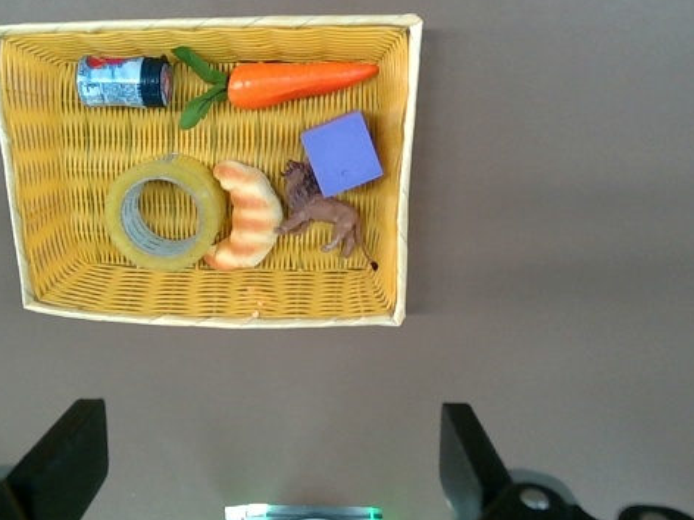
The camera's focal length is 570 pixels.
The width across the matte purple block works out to 2 in.
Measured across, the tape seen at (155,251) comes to 5 in.
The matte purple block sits 20 in from the camera.
